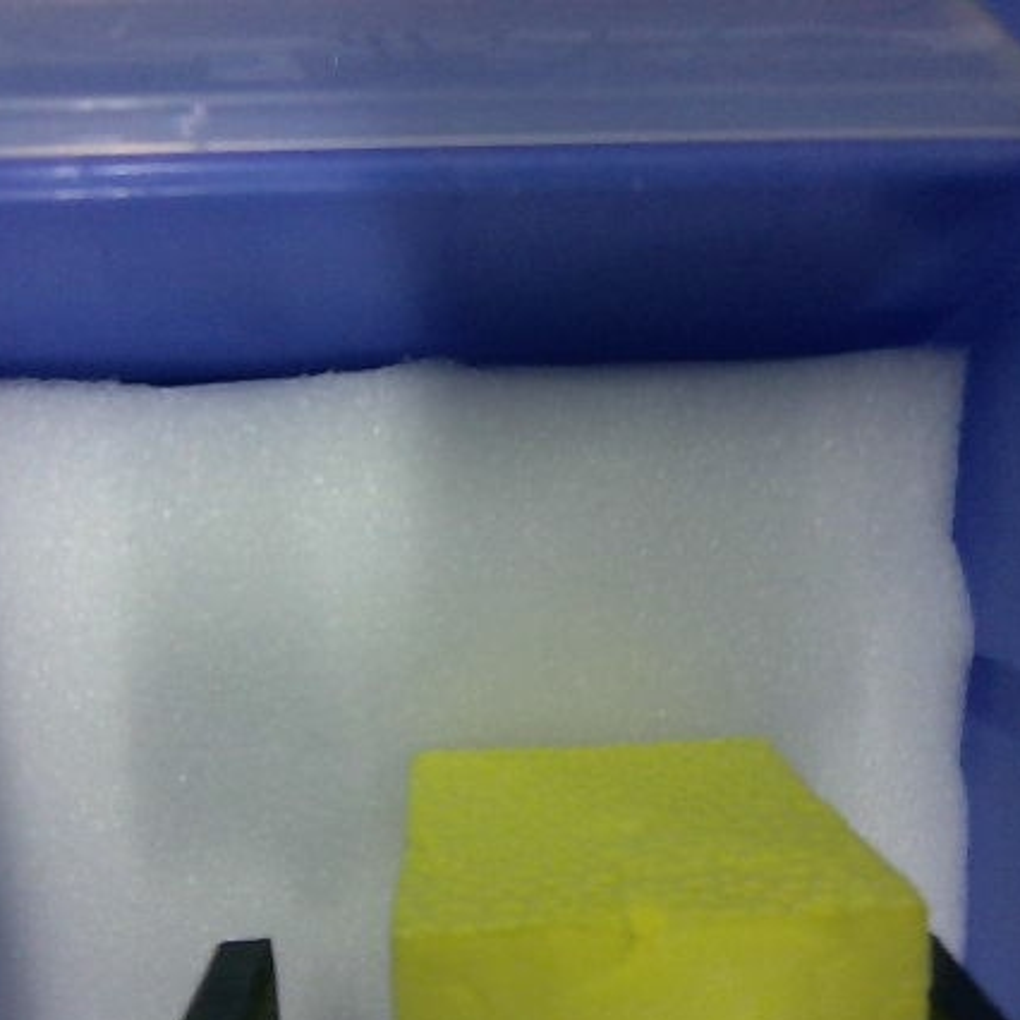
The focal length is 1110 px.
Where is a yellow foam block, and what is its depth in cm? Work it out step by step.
Location: (654, 949)
Opposite edges: (393, 944), (930, 944)
Span in pixels = 930 - 393 = 537 px
Physical span ≈ 6.1 cm
Depth = focal length · physical span / span in pixels = 1110 · 6.1 / 537 = 12.6 cm
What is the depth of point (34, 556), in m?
0.166
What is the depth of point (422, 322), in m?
0.162
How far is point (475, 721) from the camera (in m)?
0.179
